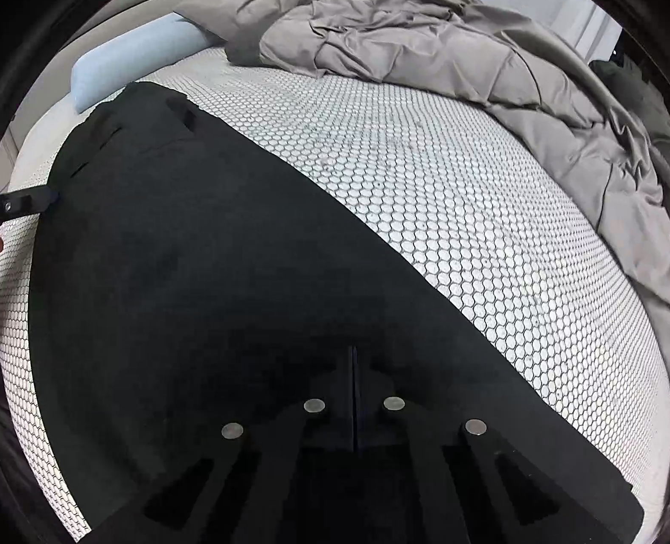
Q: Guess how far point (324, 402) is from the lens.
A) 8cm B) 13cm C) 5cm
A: A
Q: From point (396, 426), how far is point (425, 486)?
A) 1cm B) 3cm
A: B
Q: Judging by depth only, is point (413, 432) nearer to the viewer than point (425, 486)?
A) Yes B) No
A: B
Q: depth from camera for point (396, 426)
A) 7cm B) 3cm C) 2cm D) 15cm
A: A
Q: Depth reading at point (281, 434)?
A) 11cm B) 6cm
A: B
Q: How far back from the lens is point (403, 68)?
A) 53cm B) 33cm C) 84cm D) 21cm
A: B
